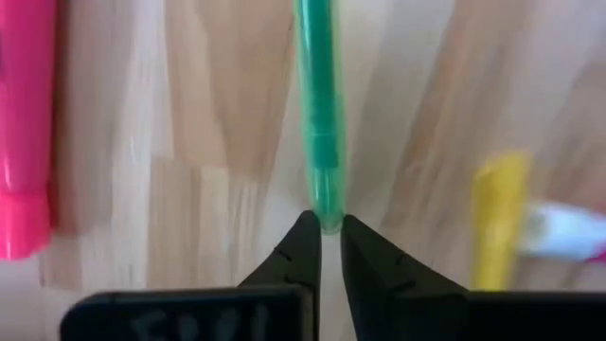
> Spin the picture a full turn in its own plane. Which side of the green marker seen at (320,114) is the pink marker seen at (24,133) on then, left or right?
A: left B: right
A
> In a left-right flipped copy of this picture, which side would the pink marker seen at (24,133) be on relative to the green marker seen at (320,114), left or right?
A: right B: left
A
